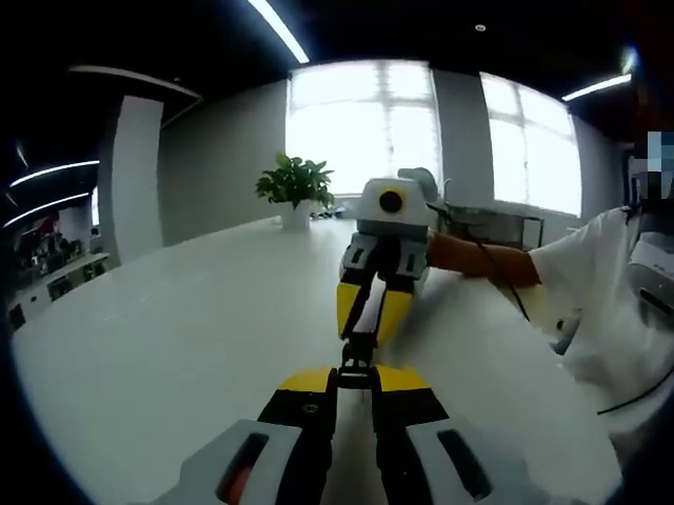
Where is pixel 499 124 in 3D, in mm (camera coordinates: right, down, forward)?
(1832, -1683, 1818)

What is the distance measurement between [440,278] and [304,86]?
2.84 metres

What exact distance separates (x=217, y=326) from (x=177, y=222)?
3.41 meters

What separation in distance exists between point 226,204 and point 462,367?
2920 mm

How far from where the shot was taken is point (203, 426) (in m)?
0.10

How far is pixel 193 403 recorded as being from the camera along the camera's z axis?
0.11 metres

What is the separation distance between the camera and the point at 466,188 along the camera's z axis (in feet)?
6.88

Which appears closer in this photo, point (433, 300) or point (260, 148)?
point (433, 300)

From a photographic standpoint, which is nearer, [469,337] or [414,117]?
[469,337]

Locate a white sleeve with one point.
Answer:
(600, 306)

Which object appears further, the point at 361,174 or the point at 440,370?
the point at 361,174

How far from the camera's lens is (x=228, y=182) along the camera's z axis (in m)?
2.37

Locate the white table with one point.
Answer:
(158, 347)

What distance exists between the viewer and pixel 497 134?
73.33 inches

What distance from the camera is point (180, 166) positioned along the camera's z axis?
2.35m

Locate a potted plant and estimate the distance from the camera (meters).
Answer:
(293,185), 0.930 meters

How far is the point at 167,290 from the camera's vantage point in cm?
31.7

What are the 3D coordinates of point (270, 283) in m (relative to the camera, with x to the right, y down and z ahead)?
(-0.125, 0.031, 0.349)

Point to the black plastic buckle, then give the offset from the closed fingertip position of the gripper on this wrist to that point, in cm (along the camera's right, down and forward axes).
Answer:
(356, 361), offset (0.8, 1.1, 0.9)

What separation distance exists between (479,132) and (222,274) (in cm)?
274.6

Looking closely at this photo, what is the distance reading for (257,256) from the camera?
1.732 feet
